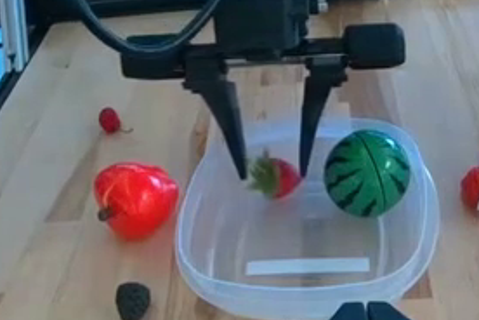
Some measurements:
Which side edge of the image is the green watermelon close to, right or left?
(A) right (B) left
A
Scanning this image left to right, as in English, would you reach the green watermelon after or before the centre?
(A) before (B) after
B
